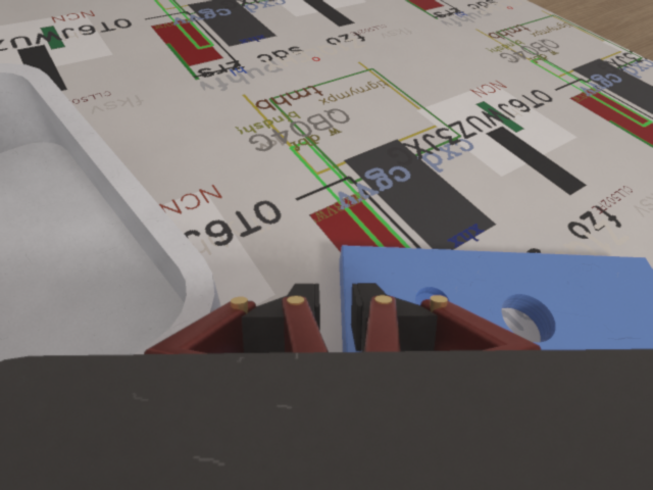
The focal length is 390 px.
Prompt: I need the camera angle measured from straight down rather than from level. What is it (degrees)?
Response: 38

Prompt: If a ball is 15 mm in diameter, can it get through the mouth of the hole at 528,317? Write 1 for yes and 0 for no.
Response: 1

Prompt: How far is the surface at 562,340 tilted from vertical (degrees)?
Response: 90

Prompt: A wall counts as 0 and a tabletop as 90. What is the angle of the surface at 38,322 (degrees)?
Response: 90

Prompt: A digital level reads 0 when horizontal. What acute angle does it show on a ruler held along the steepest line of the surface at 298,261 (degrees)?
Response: 0

